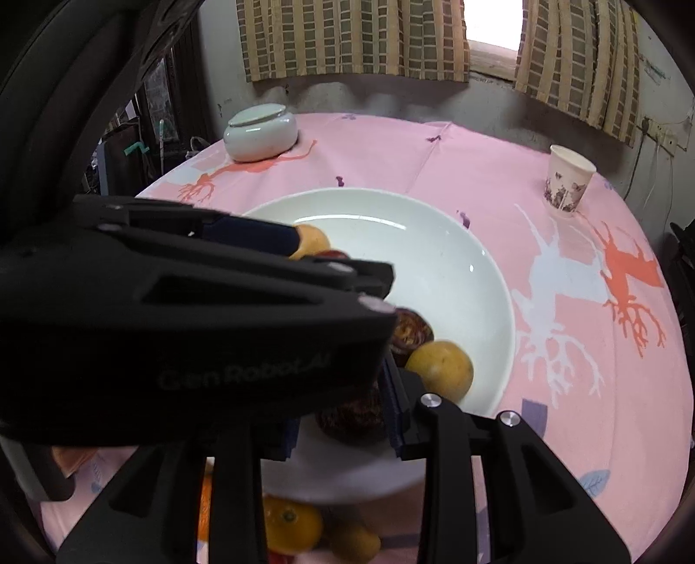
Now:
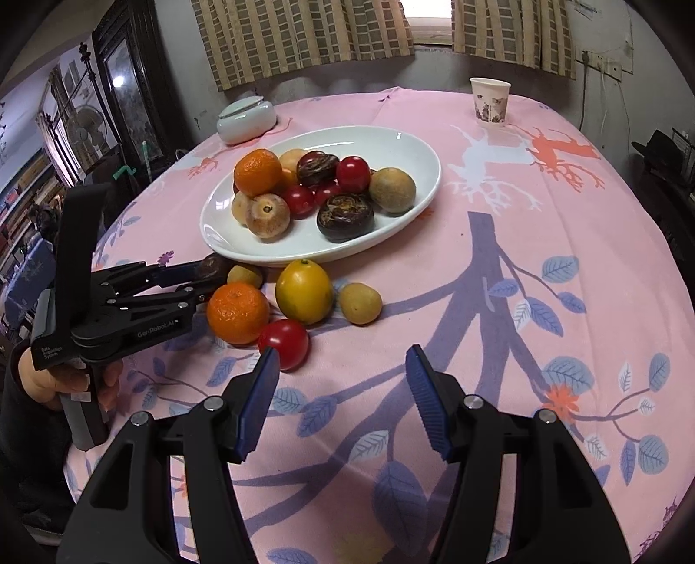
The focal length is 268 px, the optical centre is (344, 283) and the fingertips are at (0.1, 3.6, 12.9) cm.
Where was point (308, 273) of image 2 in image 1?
[294, 530]
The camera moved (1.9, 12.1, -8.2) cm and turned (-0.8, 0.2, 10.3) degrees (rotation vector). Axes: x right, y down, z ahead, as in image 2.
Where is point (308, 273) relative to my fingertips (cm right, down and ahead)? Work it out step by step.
Same point in image 1: (294, 530)
Lens distortion: too large to triangulate
Depth: about 16.4 cm
Right of the camera = (x - centre x) * depth / focal length = (308 - 344) * 16.4 / 268 = -2.2 cm
Down from the camera = (y - centre y) * depth / focal length = (273 - 283) * 16.4 / 268 = -0.6 cm
Offset = (right, down, depth) - fingertips = (-2.2, -0.6, 16.4) - (0.1, 3.6, 12.9) = (-2.3, -4.2, 3.5) cm
Is that point where the fingertips would close? no
